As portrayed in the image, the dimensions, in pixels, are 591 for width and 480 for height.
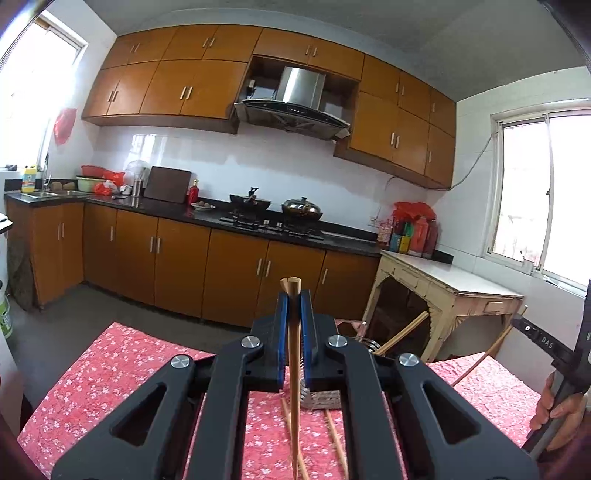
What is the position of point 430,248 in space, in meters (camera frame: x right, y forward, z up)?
(1.208, 1.772, -0.076)

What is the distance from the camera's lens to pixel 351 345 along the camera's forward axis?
74 millimetres

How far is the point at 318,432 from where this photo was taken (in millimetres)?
273

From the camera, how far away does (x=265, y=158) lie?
5.917 feet

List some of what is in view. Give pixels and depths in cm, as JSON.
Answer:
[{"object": "wok", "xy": [251, 201], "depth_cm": 145.9}, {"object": "lidded pot", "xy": [302, 211], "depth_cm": 154.7}, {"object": "black counter", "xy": [207, 216], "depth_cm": 142.9}]

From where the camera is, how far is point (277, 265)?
4.627 feet

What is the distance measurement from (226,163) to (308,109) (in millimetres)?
818

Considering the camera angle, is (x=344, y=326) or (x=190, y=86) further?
(x=190, y=86)

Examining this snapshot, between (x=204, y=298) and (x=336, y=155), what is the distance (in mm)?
1534

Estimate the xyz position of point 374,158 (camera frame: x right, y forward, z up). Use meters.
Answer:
(0.615, 1.606, 0.631)

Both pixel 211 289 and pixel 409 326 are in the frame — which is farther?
pixel 211 289

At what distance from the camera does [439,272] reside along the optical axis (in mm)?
1039

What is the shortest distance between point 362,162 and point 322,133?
1.448 feet

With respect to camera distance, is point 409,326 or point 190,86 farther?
point 190,86

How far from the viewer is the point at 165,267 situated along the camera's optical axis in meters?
1.31

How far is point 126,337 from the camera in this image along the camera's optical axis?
0.35 meters

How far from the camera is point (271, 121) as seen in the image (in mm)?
1597

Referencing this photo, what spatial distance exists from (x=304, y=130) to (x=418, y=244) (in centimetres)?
133.4
